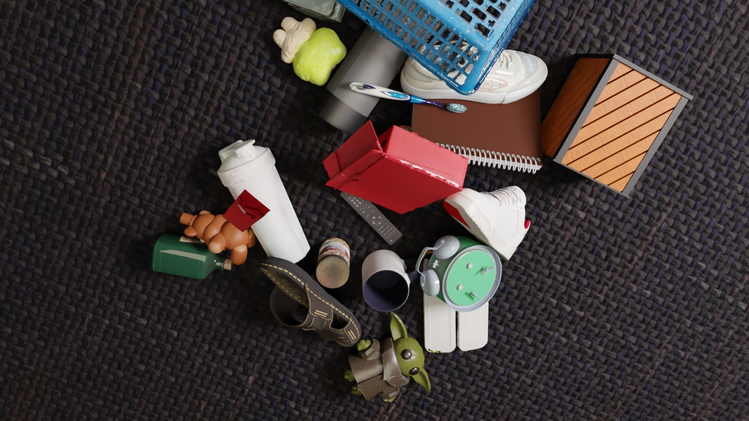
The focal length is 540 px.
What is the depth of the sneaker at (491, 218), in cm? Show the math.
Opposite edges: (442, 204), (526, 204)
True size parallel to the image plane ≈ 13.7 cm
Size in the image = 526 - 442 = 84 px
Distance from the camera = focal length * true size / size in the image = 540 * 13.7 / 84 = 88.1 cm
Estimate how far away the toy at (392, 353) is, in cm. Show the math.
Opposite edges: (390, 312), (390, 402)
True size parallel to the image plane ≈ 16.9 cm
Size in the image = 402 - 312 = 90 px
Distance from the camera = focal length * true size / size in the image = 540 * 16.9 / 90 = 101.4 cm
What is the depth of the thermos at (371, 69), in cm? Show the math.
Opposite edges: (389, 40), (330, 124)
True size parallel to the image plane ≈ 16.3 cm
Size in the image = sqrt((389 - 330)^2 + (124 - 40)^2) = 103 px
Distance from the camera = focal length * true size / size in the image = 540 * 16.3 / 103 = 85.5 cm
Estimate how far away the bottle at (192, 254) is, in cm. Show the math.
Opposite edges: (152, 251), (232, 265)
True size parallel to the image plane ≈ 14.2 cm
Size in the image = sqrt((232 - 152)^2 + (265 - 251)^2) = 81 px
Distance from the camera = focal length * true size / size in the image = 540 * 14.2 / 81 = 94.7 cm
